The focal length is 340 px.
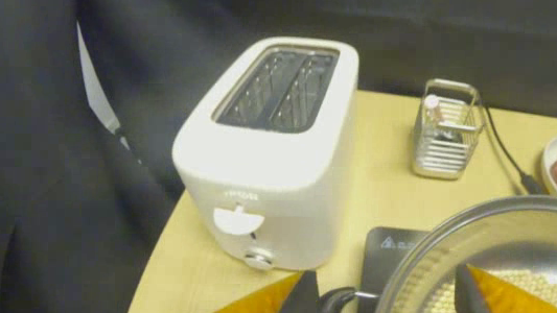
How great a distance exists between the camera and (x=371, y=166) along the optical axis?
0.51 meters

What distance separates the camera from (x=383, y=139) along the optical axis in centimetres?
54.1

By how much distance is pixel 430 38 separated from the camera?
17.36 inches

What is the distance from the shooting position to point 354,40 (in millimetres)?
483

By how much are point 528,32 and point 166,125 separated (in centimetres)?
79.2

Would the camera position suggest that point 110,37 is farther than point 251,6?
Yes

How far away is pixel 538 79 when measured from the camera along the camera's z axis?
431 millimetres

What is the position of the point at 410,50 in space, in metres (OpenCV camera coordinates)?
(0.201, -0.191, 0.470)

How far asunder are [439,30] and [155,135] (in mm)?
712

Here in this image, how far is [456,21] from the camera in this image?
40.5 centimetres

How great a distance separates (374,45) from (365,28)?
0.118 feet

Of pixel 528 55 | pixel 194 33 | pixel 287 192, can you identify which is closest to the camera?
pixel 287 192

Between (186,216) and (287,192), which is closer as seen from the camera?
(287,192)

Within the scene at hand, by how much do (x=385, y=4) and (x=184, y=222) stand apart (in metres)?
0.47

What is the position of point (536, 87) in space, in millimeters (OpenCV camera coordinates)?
(445, -136, 444)

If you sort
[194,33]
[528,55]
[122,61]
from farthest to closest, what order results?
1. [122,61]
2. [194,33]
3. [528,55]

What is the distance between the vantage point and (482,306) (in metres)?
0.09

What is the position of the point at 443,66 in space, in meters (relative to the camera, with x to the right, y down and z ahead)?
(0.263, -0.168, 0.475)

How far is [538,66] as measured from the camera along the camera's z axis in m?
0.41

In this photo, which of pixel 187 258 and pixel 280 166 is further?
pixel 187 258

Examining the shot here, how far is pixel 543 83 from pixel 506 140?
0.14 meters

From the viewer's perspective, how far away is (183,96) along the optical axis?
69.5cm

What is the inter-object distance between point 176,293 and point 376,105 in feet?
1.57
